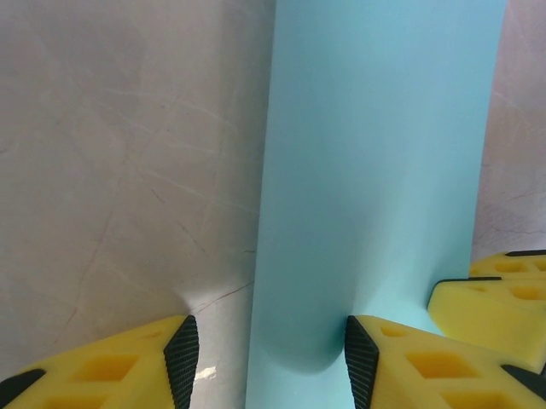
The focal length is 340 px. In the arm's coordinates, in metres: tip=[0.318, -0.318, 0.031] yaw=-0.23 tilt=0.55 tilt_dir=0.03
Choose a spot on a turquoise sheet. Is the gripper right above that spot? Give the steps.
Turquoise sheet: pixel (381, 83)
Where the gripper would land: (258, 318)
Gap right in the picture ~ 0.038 m
Gap up in the picture ~ 0.065 m
Picture right, in the arm's axes = (cos(yaw), sin(yaw)) = (cos(-0.23), sin(-0.23)) = (0.974, -0.228)
Picture up, in the arm's axes = (-sin(yaw), cos(yaw)) = (0.228, 0.974)
Move = gap right * picture right + gap up * picture up = 0.038 * (0.974, -0.228) + 0.065 * (0.228, 0.974) = (0.052, 0.055) m
Target = tip + move = (0.318, -0.318) + (0.052, 0.055) = (0.370, -0.263) m
Distance to move = sqrt(0.052**2 + 0.055**2) = 0.076 m
Lined up (within 0.02 m)? 0.076 >= 0.02, so no
